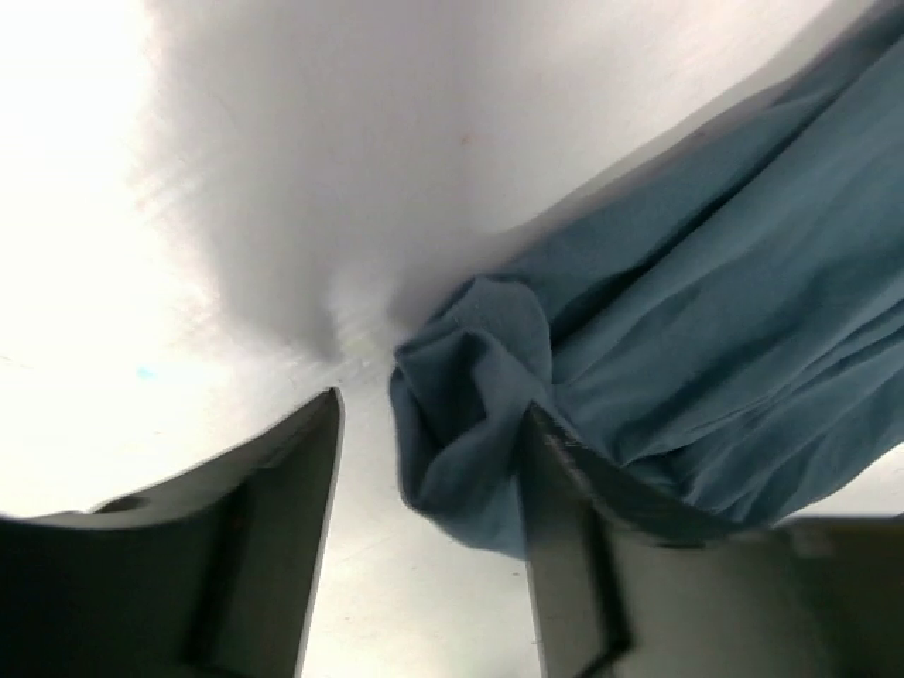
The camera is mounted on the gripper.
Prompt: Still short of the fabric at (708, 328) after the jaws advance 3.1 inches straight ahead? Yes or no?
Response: No

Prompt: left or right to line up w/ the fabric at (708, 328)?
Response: I'm going with right.

